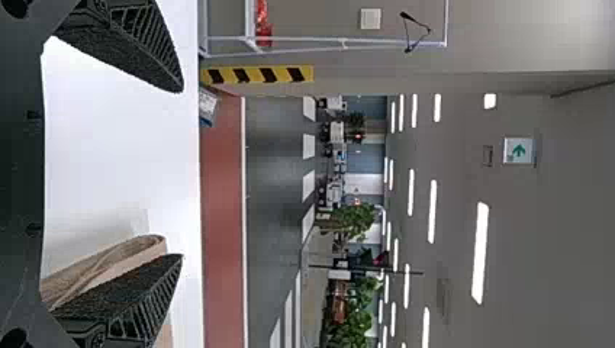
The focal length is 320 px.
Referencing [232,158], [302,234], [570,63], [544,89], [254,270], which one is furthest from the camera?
[302,234]

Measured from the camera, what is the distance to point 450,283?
16.717ft

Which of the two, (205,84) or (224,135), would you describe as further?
(224,135)

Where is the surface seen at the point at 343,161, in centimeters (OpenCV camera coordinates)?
(126.7, -39.5, 1130.4)

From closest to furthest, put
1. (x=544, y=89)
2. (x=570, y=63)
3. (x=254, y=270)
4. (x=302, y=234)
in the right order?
(x=570, y=63), (x=544, y=89), (x=254, y=270), (x=302, y=234)

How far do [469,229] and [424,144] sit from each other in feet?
10.649

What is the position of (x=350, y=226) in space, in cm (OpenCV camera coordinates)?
(121.7, 155.2, 899.3)

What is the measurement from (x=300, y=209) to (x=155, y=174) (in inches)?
243.88

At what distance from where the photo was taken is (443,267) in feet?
17.991

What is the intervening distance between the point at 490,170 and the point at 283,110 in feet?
9.824

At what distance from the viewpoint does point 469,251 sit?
4.339m

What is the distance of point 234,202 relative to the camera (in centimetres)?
308.5

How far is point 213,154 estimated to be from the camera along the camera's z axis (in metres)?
2.618

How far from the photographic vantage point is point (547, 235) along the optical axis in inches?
102.24

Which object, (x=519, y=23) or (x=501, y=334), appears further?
(x=501, y=334)

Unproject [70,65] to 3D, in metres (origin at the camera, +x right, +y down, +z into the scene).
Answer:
(-0.236, -0.106, 0.309)

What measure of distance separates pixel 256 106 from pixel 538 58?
2.645 meters

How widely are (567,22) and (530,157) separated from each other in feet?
4.197

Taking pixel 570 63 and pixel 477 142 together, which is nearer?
pixel 570 63

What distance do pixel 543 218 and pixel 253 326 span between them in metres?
3.206

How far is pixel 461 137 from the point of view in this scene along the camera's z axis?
4.717m

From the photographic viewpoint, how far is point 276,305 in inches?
186.50

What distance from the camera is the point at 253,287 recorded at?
368.8cm
